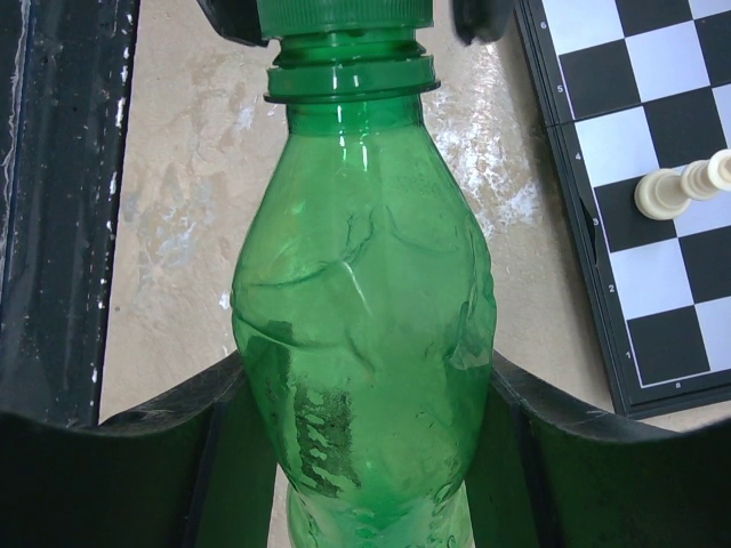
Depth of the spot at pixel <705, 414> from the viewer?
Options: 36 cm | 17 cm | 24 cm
24 cm
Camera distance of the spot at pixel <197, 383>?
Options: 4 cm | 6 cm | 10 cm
10 cm
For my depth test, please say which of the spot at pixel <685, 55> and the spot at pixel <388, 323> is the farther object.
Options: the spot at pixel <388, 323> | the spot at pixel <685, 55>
the spot at pixel <685, 55>
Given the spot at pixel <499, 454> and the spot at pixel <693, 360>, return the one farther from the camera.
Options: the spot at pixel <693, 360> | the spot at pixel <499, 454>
the spot at pixel <693, 360>
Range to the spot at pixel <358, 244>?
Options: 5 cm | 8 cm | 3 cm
8 cm
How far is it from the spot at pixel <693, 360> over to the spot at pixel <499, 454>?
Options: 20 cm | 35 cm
20 cm
